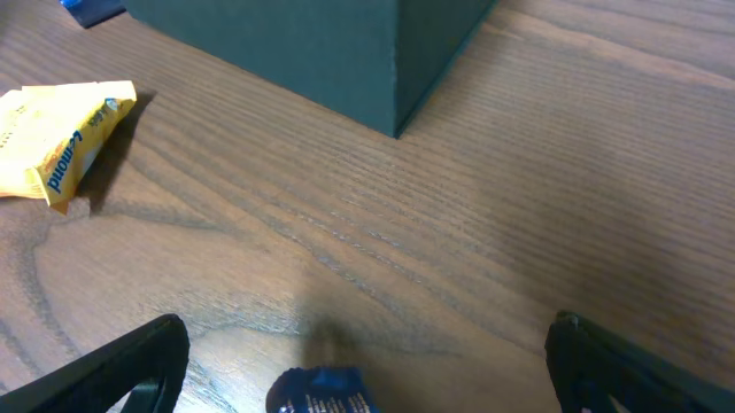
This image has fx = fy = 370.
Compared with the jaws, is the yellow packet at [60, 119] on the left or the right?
left
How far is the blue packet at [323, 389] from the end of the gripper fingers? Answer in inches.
around 1.5 inches
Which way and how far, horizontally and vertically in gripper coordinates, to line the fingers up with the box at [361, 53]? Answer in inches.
left 0.1 inches, then up 2.5 inches
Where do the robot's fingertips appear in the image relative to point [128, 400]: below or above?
above
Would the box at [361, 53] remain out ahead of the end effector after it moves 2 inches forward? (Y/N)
Y
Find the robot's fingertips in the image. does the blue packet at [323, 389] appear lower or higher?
lower
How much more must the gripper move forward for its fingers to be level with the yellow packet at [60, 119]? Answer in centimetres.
around 10.3 centimetres
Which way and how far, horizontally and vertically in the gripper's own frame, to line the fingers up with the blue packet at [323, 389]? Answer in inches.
left 0.5 inches, then down 1.3 inches
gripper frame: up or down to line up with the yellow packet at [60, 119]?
up
